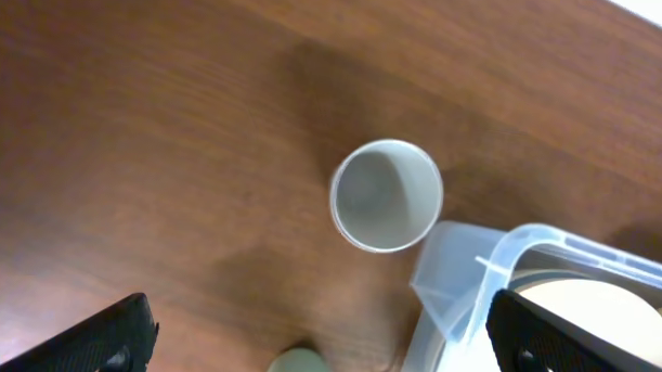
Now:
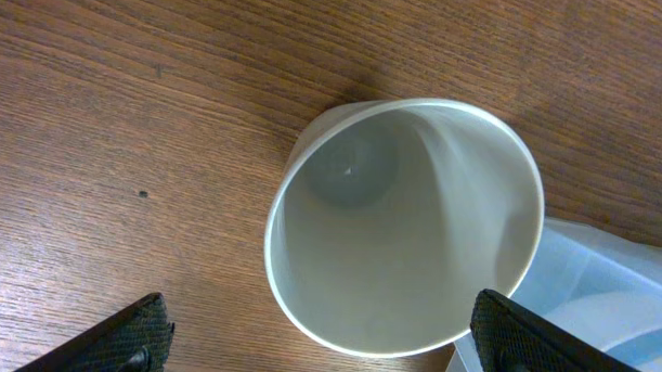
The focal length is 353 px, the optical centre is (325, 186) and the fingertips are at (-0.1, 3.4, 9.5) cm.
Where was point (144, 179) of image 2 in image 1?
[249, 187]
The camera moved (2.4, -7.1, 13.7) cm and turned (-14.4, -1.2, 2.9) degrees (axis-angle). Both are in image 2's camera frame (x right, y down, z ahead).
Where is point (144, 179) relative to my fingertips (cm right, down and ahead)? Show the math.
Match in image 1: (249, 187)
Lens distortion: small
With the camera's turn undone = (249, 187) rotated by (14.4, 1.2, -2.9) degrees = (252, 100)
Disparity in x = 252 - 144 = 108 px
Pixels from centre = 252 - 325 = -73 px
Depth = (focal length × move right - pixels from centre × move ahead) / disparity = (353 × 2.4 - (-73) × 13.7) / 108 = (847.2 - (-1000.1)) / 108 = 1847.3 / 108 = 17.1 cm
Right of the camera = (x - centre x) × depth / focal length = (144 - 325) × 17.1 / 353 = -8.8 cm
Down from the camera = (y - centre y) × depth / focal length = (179 - 186) × 17.1 / 353 = -0.3 cm
From the fingertips = (right, down, depth) - fingertips = (-8.8, -0.3, 17.1) - (-0.1, 3.4, 9.5) = (-8.7, -3.7, 7.6) cm
Between the fingers? no
